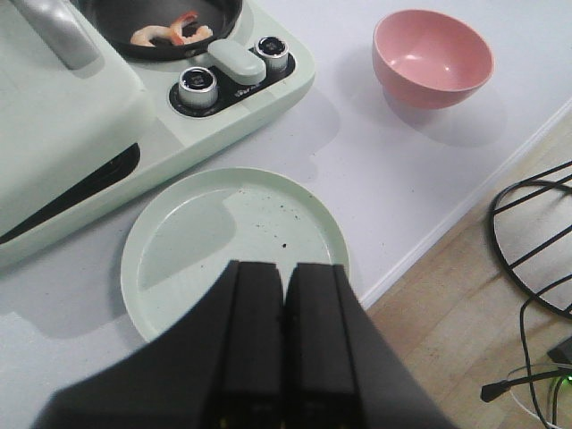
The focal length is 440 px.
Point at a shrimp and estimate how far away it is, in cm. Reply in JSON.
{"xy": [141, 37], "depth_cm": 43.0}
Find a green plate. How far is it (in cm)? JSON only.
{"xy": [219, 216], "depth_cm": 39.8}
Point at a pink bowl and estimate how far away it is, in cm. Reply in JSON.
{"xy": [432, 60], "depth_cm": 54.0}
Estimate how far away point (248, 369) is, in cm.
7.5
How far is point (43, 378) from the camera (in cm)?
31.9
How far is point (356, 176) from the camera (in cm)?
45.0
